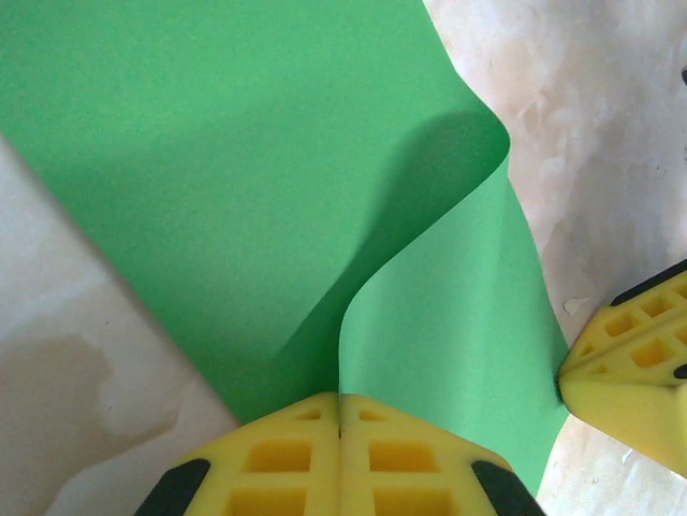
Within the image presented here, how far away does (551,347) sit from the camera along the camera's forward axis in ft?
0.464

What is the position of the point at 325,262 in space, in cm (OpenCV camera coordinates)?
(-0.2, 0.0, 9.4)

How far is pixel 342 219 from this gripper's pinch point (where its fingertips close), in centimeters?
4.4

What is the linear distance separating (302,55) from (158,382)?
0.236ft

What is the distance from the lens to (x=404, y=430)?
2.91 inches

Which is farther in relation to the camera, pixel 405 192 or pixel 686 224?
pixel 686 224

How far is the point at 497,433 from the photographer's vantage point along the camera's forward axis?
0.415ft

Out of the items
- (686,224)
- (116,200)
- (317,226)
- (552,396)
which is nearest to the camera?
(116,200)

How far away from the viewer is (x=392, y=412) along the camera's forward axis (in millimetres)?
81

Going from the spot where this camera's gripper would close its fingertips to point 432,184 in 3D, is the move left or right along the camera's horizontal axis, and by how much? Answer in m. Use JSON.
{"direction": "right", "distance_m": 0.024}

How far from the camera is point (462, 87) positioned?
0.117 m

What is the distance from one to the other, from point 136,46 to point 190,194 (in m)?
0.027

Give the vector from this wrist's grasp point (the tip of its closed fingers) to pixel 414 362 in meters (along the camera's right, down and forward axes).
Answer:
(0.019, -0.009, 0.013)

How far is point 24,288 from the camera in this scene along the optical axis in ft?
0.214

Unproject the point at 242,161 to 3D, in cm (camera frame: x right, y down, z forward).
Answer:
(-1.9, -2.0, 8.4)

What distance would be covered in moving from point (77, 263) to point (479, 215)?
97 millimetres

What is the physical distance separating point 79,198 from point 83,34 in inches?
1.06

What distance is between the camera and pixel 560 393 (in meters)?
0.146

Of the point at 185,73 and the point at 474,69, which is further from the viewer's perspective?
the point at 474,69

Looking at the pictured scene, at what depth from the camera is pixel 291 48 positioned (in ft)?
0.292

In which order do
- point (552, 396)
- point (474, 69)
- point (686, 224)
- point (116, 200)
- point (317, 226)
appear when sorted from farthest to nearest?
point (686, 224) → point (552, 396) → point (474, 69) → point (317, 226) → point (116, 200)

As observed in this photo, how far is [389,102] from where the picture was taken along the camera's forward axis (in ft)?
0.338

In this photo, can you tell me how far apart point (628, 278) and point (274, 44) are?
166 millimetres

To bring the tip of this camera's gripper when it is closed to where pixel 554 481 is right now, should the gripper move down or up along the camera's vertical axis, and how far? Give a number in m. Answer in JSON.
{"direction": "down", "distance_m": 0.042}

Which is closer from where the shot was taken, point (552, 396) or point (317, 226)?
point (317, 226)

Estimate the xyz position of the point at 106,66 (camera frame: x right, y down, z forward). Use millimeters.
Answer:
(-39, -33, 71)

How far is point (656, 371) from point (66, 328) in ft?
0.473
